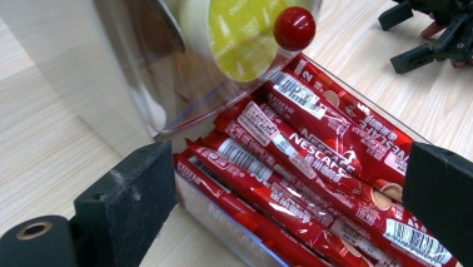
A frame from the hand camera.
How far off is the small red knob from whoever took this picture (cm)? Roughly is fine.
11

